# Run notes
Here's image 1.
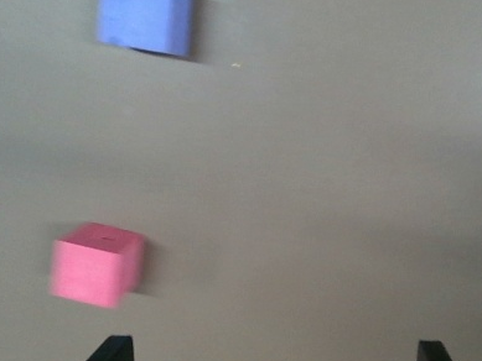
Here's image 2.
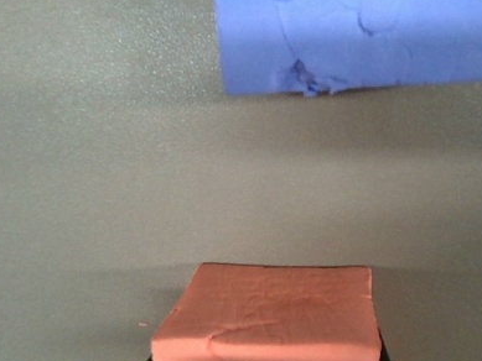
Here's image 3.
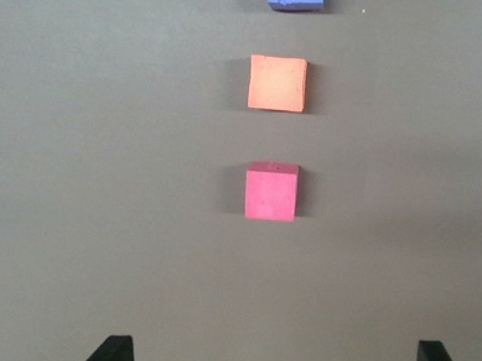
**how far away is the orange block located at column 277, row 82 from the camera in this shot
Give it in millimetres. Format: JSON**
{"estimate_mm": 547}

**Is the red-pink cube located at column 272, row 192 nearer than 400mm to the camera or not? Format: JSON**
{"estimate": false}

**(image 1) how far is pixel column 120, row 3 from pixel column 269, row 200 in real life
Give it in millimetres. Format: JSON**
{"estimate_mm": 228}

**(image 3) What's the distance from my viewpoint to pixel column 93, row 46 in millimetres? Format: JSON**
{"estimate_mm": 629}

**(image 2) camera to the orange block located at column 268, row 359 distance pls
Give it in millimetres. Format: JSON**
{"estimate_mm": 122}

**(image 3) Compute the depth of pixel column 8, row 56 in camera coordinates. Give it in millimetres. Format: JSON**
{"estimate_mm": 649}

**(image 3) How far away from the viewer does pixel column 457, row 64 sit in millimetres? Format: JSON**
{"estimate_mm": 564}

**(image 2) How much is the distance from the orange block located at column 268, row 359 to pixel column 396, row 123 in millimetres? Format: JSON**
{"estimate_mm": 87}

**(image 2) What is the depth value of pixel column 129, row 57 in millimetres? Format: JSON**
{"estimate_mm": 169}

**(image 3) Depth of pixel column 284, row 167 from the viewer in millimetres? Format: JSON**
{"estimate_mm": 601}

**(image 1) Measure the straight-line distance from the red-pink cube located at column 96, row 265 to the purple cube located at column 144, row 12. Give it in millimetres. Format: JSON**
{"estimate_mm": 239}

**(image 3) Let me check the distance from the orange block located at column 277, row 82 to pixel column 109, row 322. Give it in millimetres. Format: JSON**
{"estimate_mm": 424}

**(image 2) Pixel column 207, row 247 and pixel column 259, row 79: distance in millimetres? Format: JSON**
{"estimate_mm": 88}

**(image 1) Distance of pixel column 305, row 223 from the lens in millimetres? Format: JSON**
{"estimate_mm": 497}

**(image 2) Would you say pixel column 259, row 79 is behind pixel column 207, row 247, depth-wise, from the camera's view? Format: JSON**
{"estimate": false}

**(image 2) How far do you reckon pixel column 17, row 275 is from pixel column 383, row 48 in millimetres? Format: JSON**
{"estimate_mm": 162}

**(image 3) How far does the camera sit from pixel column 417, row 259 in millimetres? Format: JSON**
{"estimate_mm": 625}

